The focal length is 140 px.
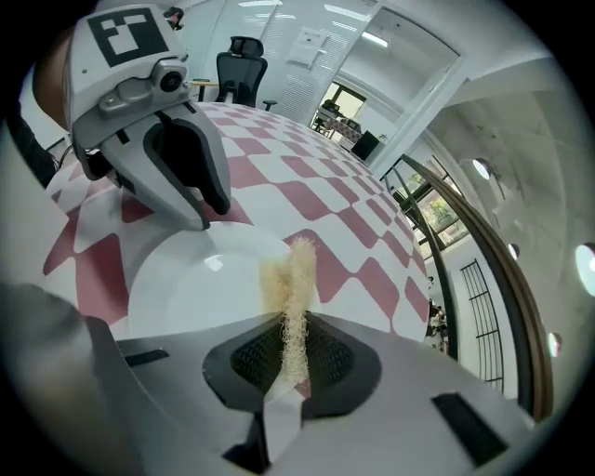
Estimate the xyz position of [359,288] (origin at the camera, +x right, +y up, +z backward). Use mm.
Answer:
(78, -61, -163)

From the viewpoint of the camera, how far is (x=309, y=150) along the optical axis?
0.373 metres

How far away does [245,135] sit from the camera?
28.2 centimetres

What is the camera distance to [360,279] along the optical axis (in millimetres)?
172

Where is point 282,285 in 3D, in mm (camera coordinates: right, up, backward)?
(-14, -41, -121)

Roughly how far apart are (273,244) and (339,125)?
323.6cm

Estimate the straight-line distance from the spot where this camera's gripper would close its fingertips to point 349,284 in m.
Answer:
0.089

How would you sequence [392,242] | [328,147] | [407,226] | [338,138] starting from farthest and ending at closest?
[338,138]
[328,147]
[407,226]
[392,242]

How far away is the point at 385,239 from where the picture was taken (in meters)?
0.261

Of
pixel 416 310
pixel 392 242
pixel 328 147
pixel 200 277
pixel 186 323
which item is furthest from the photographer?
pixel 328 147

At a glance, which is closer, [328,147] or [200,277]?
[200,277]

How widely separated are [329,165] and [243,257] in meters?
0.361

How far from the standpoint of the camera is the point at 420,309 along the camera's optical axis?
0.637 feet

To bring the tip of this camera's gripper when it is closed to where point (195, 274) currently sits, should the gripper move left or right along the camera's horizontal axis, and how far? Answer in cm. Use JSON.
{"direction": "left", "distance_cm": 7.6}

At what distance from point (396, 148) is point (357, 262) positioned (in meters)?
1.714

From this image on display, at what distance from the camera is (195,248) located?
0.345 feet

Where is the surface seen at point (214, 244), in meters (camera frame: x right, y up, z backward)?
(-0.075, -0.003, -0.115)

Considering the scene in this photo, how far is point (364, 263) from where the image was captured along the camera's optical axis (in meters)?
0.193

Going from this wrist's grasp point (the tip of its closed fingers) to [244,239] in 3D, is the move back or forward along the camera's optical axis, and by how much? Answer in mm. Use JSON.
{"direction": "forward", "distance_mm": 23}

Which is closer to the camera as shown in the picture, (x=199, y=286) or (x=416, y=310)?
(x=199, y=286)

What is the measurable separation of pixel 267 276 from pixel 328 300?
6.9cm

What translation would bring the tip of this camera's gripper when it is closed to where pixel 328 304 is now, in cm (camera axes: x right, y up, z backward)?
(3.9, -1.3, -2.9)

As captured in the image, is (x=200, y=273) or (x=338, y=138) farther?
(x=338, y=138)

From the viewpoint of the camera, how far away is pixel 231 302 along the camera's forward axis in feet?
0.331

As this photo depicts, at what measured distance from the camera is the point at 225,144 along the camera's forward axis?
22.7 centimetres

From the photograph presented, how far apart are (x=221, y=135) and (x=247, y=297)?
1.106 feet

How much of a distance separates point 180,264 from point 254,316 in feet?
0.243
